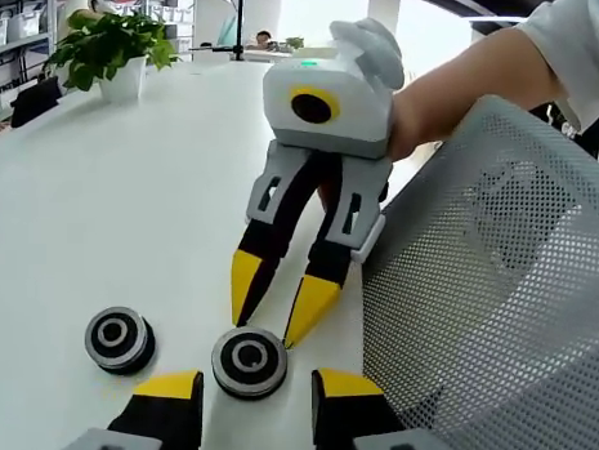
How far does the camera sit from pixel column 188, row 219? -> 23.8 centimeters
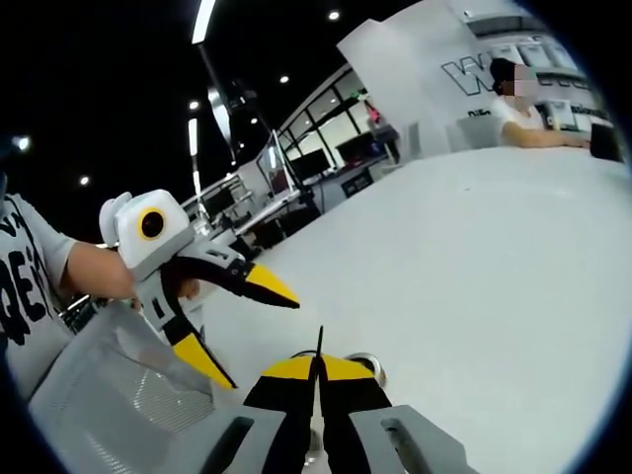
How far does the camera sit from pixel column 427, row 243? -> 27.3 centimeters
